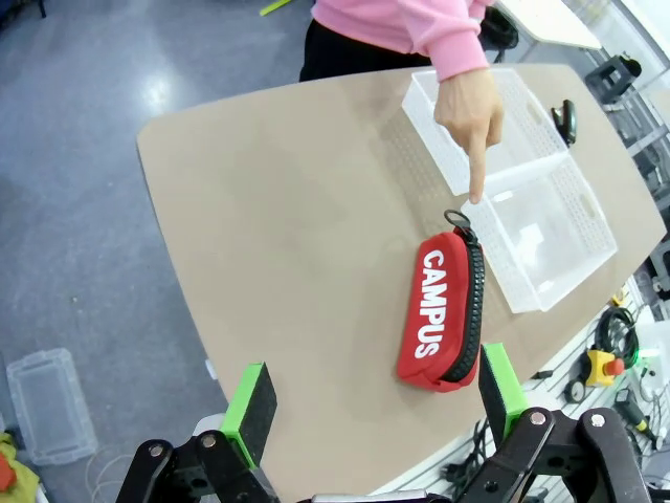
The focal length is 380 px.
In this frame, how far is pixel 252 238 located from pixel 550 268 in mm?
517

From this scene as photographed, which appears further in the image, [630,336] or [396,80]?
[630,336]

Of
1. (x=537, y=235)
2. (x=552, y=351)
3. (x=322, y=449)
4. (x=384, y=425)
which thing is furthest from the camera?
(x=537, y=235)

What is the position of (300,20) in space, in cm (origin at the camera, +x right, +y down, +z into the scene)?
(-20.7, -138.5, 191.8)

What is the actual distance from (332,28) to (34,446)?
1625 mm

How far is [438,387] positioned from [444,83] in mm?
368

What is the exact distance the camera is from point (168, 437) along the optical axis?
112.0 cm

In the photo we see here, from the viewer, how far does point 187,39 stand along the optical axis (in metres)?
1.68

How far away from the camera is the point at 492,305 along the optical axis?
558 millimetres

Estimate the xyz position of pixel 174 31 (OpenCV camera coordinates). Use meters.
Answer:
(-0.879, -1.222, 1.675)

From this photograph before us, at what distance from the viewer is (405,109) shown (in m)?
0.63

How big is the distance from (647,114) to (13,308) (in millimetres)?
4292

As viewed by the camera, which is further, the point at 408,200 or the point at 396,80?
the point at 396,80

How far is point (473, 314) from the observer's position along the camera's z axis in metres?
0.42

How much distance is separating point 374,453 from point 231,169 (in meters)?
0.43

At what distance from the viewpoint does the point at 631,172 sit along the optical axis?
0.84m

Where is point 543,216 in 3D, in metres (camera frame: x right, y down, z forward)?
(0.398, -0.079, 0.652)

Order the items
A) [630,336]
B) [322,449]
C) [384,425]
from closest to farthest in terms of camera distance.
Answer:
[322,449], [384,425], [630,336]

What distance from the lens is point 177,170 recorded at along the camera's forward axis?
19.23 inches

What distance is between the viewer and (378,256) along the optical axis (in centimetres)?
53.0

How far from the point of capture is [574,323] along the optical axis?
0.60 m

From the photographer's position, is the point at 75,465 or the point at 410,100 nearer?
the point at 410,100

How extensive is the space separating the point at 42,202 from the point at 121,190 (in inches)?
14.97
